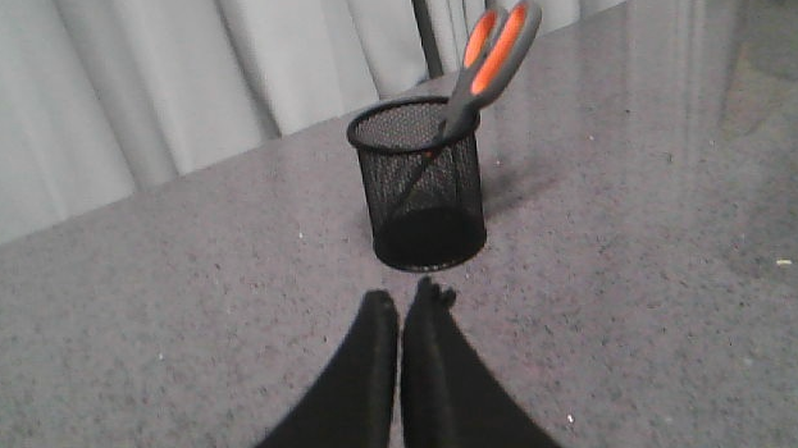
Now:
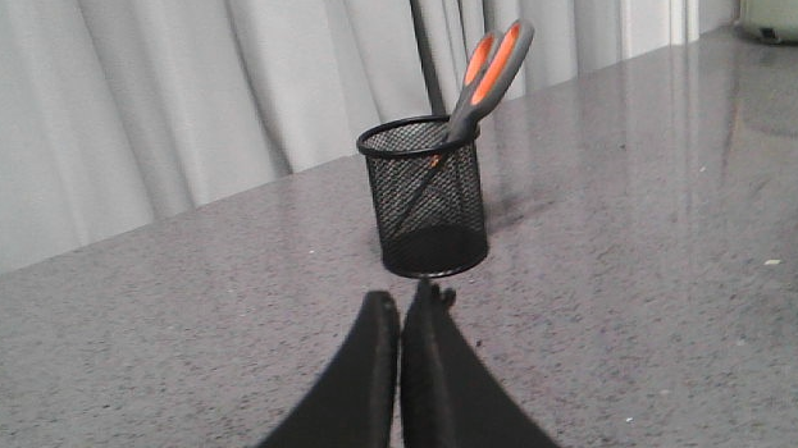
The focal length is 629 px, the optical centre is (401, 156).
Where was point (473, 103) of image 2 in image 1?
[473, 91]
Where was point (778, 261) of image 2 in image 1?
[789, 261]
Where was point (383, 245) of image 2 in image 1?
[375, 233]
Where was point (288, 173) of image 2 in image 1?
[277, 135]
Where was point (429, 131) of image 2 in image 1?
[425, 113]
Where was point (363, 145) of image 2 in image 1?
[354, 135]
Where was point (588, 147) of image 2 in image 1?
[590, 111]
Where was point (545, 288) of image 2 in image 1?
[543, 287]
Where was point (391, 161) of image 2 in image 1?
[384, 157]
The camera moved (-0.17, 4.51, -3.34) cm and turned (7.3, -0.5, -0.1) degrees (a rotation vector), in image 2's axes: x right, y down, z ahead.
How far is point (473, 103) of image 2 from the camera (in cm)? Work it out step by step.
Match in image 1: (473, 91)
Lens distortion: small
With the camera's turn undone = (473, 91) rotated by (-7.3, 0.5, 0.1) degrees = (478, 171)
Disparity in y = 171 - 103 = 68 px
Pixels from centre = 171 - 156 = 15 px
Depth = (focal length * move down - pixels from centre * move ahead) / disparity = (629 * 4.51 - 15 * (-3.34)) / 68 = (2836.79 - (-50.1)) / 68 = 2886.89 / 68 = 42.5 cm
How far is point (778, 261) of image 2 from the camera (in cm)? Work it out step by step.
Match in image 1: (789, 261)
Lens distortion: small
With the camera's turn undone = (789, 261) rotated by (-7.3, 0.5, 0.1) degrees = (808, 347)
Disparity in y = 347 - 261 = 86 px
Pixels from centre = 347 - 156 = 191 px
Depth = (focal length * move down - pixels from centre * move ahead) / disparity = (629 * 4.51 - 191 * (-3.34)) / 86 = (2836.79 - (-637.94)) / 86 = 3474.73 / 86 = 40.4 cm
